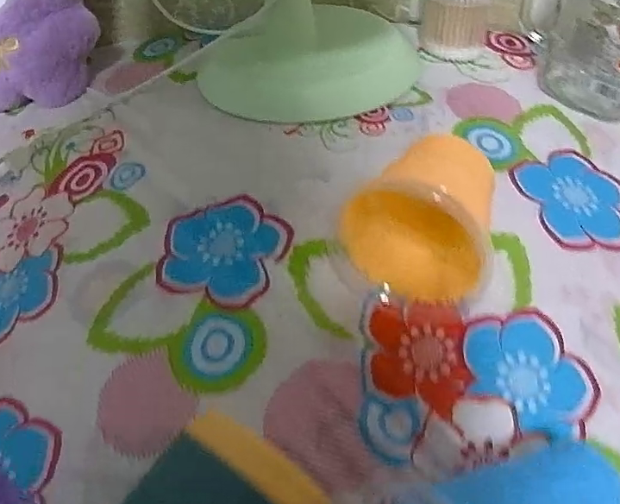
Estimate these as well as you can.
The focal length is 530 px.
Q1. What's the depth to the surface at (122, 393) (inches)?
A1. It's roughly 9.7 in from the lens.

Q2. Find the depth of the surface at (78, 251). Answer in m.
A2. The camera is 0.314 m from the surface at (78, 251).

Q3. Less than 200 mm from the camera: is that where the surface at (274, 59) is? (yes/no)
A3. no

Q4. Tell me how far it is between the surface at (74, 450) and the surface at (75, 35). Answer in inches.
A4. About 13.9 in.

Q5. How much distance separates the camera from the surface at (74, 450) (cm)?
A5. Its depth is about 22.7 cm.

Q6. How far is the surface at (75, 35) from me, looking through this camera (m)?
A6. Roughly 0.406 m.

